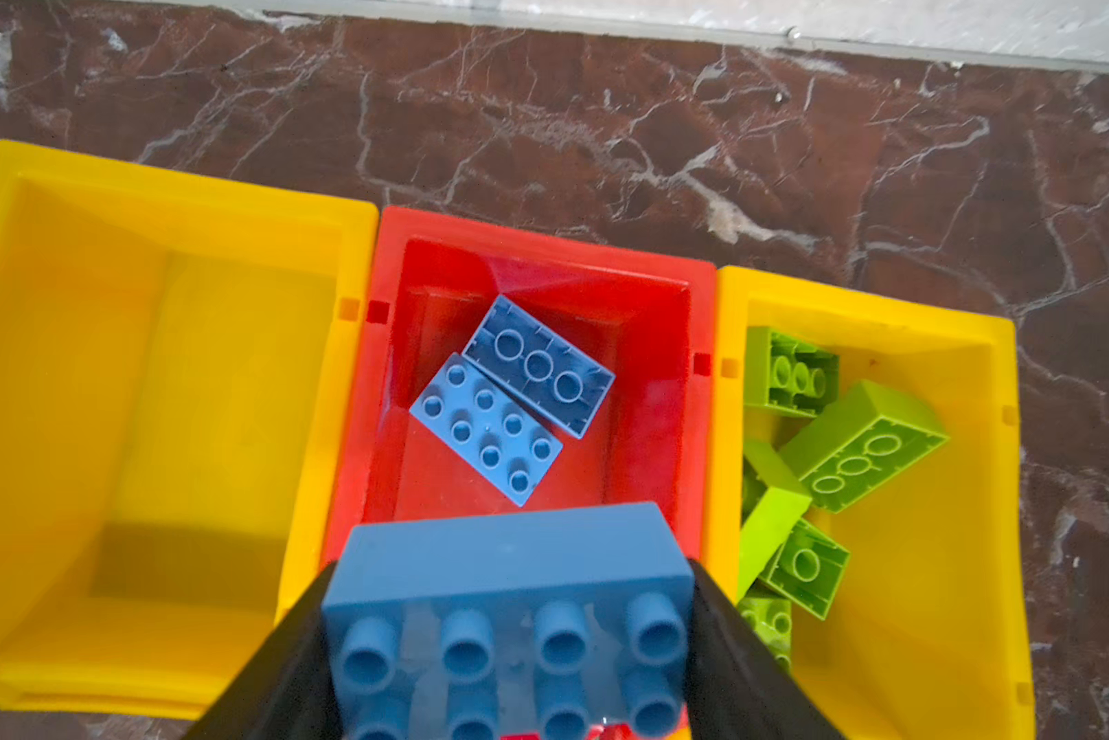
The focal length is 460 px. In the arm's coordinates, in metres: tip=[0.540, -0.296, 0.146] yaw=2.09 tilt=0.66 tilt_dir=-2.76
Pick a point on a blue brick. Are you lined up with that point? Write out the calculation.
Blue brick: at (506, 624)
Spot straight below the gripper: (511, 593)
Error right in the image ~ -0.003 m
Error up in the image ~ 0.001 m
Image right, in the arm's axes = (cos(yaw), sin(yaw)) = (cos(2.09), sin(2.09)) = (-0.496, 0.868)
Image up, in the arm's axes = (-sin(yaw), cos(yaw)) = (-0.868, -0.496)
Move = error right * image right + error up * image up = -0.003 * (-0.496, 0.868) + 0.001 * (-0.868, -0.496) = (0.001, -0.003) m
Target = tip + move = (0.540, -0.296) + (0.001, -0.003) = (0.541, -0.299) m
Length of the move = sqrt(0.001**2 + (-0.003)**2) = 0.003 m
Lined up (within 0.02 m)? 0.003 < 0.02, so yes
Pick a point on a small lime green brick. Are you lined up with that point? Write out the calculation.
Small lime green brick: at (877, 429)
Spot straight below the gripper: (511, 593)
Error right in the image ~ 0.164 m
Error up in the image ~ 0.029 m
Image right, in the arm's axes = (cos(yaw), sin(yaw)) = (cos(2.09), sin(2.09)) = (-0.496, 0.868)
Image up, in the arm's axes = (-sin(yaw), cos(yaw)) = (-0.868, -0.496)
Move = error right * image right + error up * image up = 0.164 * (-0.496, 0.868) + 0.029 * (-0.868, -0.496) = (-0.107, 0.128) m
Target = tip + move = (0.540, -0.296) + (-0.107, 0.128) = (0.433, -0.168) m
Length of the move = sqrt((-0.107)**2 + 0.128**2) = 0.167 m
Lined up (within 0.02 m)? 0.167 >= 0.02, so no
